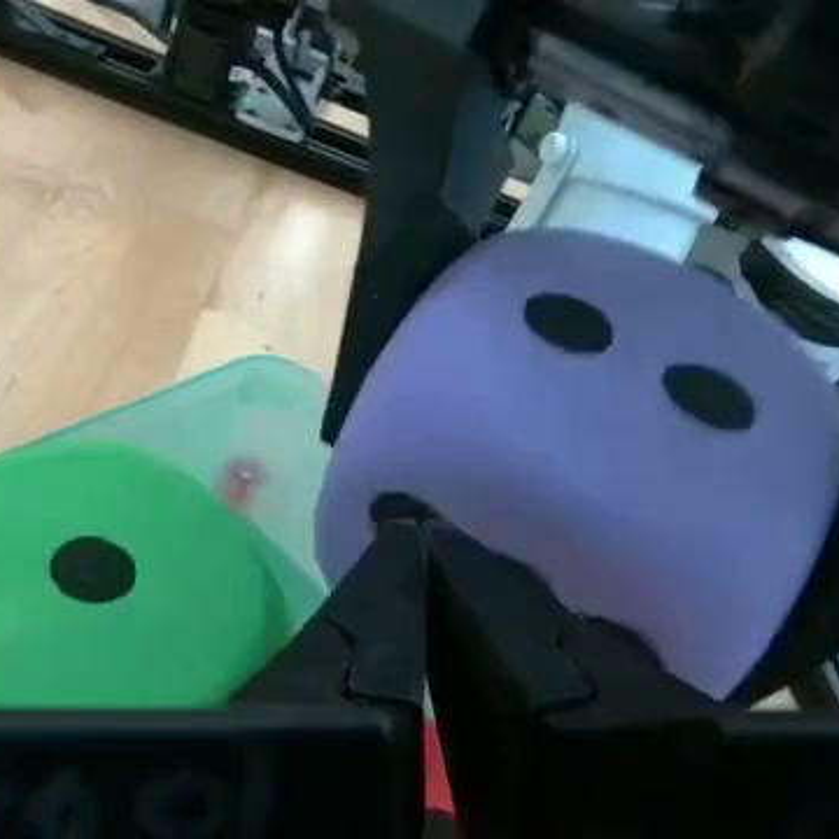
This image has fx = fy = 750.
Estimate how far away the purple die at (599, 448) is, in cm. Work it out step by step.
True size ≈ 7.9 cm
Edge pixels: (370, 379), (829, 518)
Size in the image = √((829 − 370)² + (518 − 379)²) = 480 px
Distance = focal length × true size / size in the image = 750 × 7.9 / 480 = 12.3 cm
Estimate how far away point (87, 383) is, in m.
0.317
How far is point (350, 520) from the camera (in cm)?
13.7
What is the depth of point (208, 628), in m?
0.161
